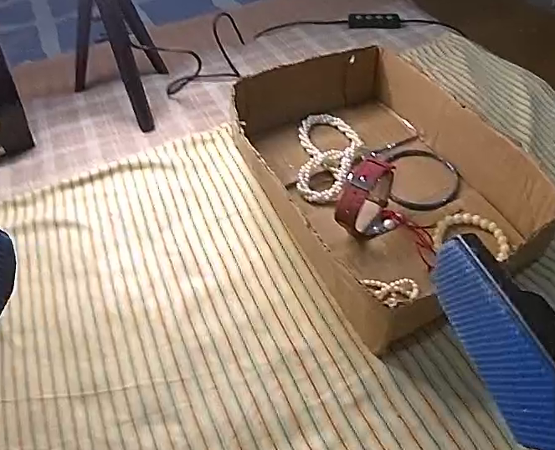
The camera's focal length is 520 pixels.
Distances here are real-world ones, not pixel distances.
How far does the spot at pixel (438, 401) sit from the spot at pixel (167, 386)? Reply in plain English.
The Euclidean distance from the spot at pixel (167, 386) to the spot at pixel (438, 401) measures 16.8 cm.
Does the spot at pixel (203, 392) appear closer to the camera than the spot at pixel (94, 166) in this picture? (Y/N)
Y
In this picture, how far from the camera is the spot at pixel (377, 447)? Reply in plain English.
From the lens, the spot at pixel (377, 447) is about 29.0 cm away.
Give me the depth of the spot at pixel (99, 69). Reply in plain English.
The depth of the spot at pixel (99, 69) is 59.4 cm.
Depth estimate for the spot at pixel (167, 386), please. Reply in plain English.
The spot at pixel (167, 386) sits 31.7 cm from the camera.
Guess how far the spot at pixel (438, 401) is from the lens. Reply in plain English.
The spot at pixel (438, 401) is at a depth of 30.5 cm.
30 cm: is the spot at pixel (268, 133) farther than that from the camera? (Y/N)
Y
